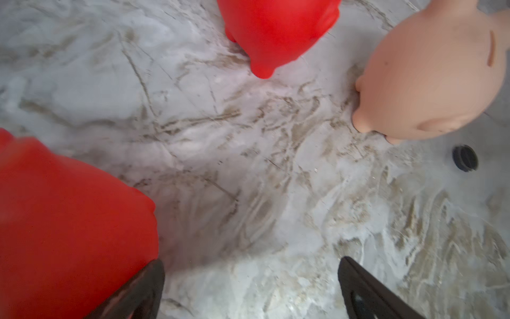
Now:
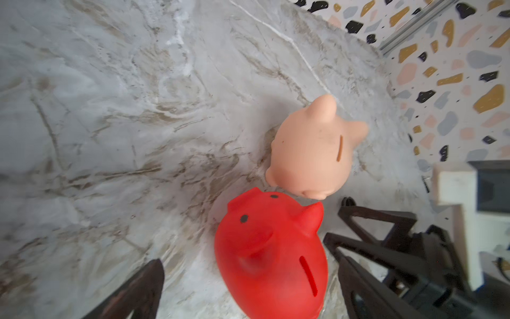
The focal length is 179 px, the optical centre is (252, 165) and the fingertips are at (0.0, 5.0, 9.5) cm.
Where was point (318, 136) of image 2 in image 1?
[454, 35]
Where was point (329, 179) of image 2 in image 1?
[472, 95]
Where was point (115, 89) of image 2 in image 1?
[189, 35]
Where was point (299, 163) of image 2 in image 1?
[417, 83]
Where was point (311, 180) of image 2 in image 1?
[439, 103]
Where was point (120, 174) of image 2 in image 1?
[203, 120]
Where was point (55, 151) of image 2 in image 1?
[147, 98]
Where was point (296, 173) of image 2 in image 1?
[409, 101]
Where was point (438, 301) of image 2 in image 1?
out of view
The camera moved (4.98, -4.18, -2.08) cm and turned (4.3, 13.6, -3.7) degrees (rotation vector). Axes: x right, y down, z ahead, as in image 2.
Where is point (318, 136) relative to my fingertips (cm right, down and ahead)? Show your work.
Match in image 1: (454, 35)
Lens distortion: small
With the camera's turn undone = (454, 35) rotated by (-4.3, -13.6, 3.7) degrees = (376, 85)
Shift in x = 376 - 318 = 58 px
Pixels from centre = 376 - 252 = 124 px
Depth = (focal length * move right - pixels from centre * move ahead) / shift = (179 * 4.98 - 124 * (-2.08)) / 58 = (891.42 - (-257.92)) / 58 = 1149.34 / 58 = 19.8 cm
Right of the camera ≈ 7.4 cm
Down from the camera ≈ -3.0 cm
Offset = (right, down, depth) - fingertips = (7.4, -3.0, 19.8) - (0.0, 5.0, 9.5) = (7.4, -8.0, 10.3) cm
If I closed now, would that point be between the fingertips? no
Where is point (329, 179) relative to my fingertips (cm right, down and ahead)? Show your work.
Match in image 1: (472, 95)
Lens distortion: small
With the camera's turn undone = (472, 95) rotated by (-4.3, -13.6, 3.7) degrees = (388, 133)
Shift in x = 388 - 329 = 59 px
Pixels from centre = 388 - 252 = 136 px
Depth = (focal length * move right - pixels from centre * move ahead) / shift = (179 * 4.98 - 136 * (-2.08)) / 59 = (891.42 - (-282.88)) / 59 = 1174.3 / 59 = 19.9 cm
Right of the camera ≈ 8.5 cm
Down from the camera ≈ 1.4 cm
Offset = (right, down, depth) - fingertips = (8.5, 1.4, 19.9) - (0.0, 5.0, 9.5) = (8.5, -3.6, 10.4) cm
If I closed now, would that point be between the fingertips? no
